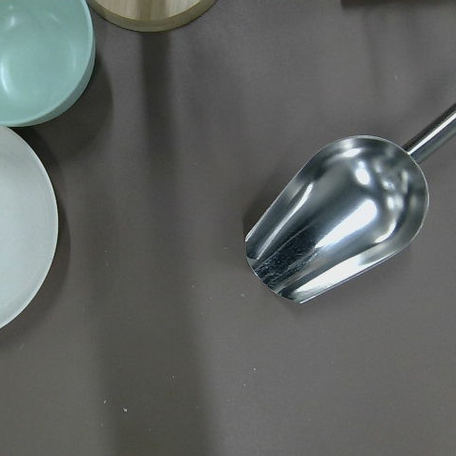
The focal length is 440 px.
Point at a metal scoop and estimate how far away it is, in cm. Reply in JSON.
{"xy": [352, 209], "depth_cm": 34.4}
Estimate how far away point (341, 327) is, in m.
0.37
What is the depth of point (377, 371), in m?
0.37
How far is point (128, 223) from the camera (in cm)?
38.7
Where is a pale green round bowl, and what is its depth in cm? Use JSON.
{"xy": [12, 61], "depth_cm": 39.2}
